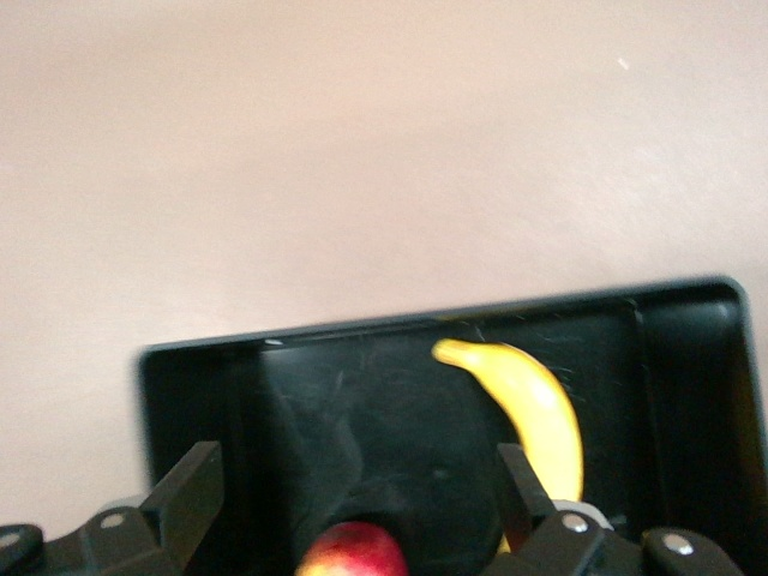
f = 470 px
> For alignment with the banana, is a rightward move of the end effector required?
yes
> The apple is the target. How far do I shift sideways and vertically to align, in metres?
0.011 m to the left, then 0.107 m down
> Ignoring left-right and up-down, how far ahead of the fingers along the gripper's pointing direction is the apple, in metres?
approximately 0.114 m
